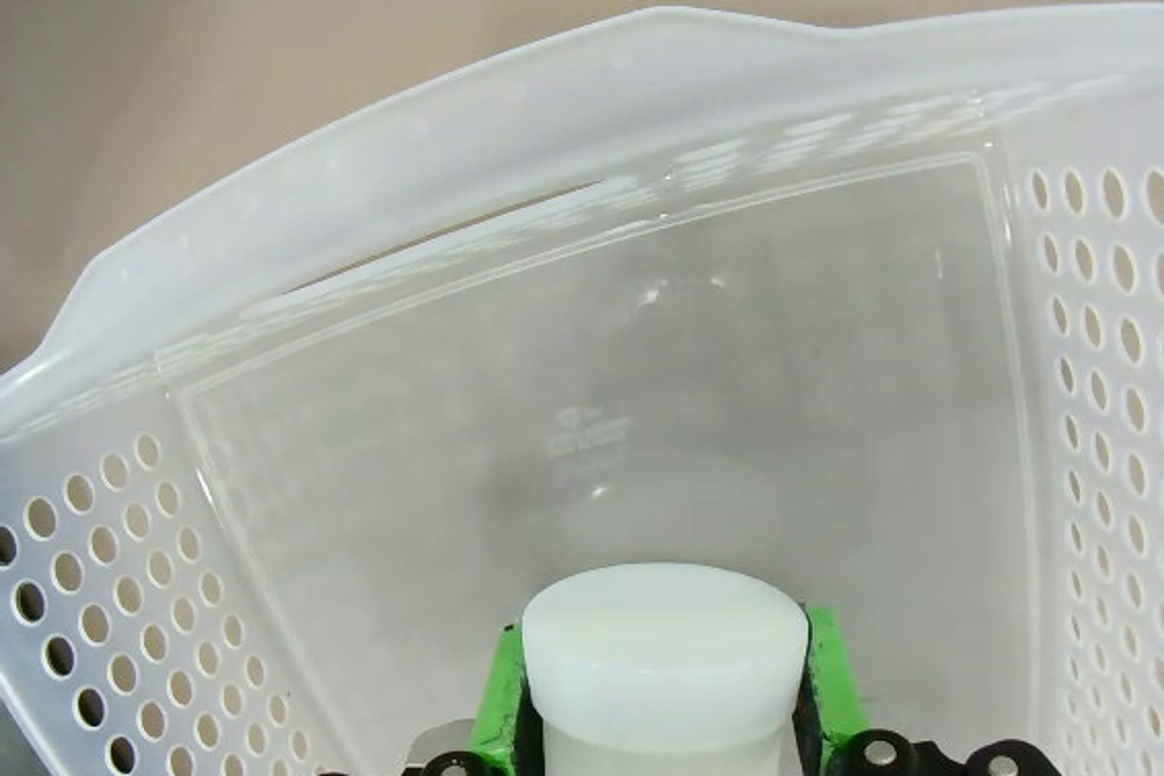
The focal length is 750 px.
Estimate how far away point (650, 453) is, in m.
0.154
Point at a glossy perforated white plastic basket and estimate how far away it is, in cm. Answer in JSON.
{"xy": [912, 322], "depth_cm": 14.2}
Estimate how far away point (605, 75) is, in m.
0.063
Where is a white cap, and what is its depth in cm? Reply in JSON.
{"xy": [650, 659], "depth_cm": 13.0}
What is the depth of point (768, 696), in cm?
13.0
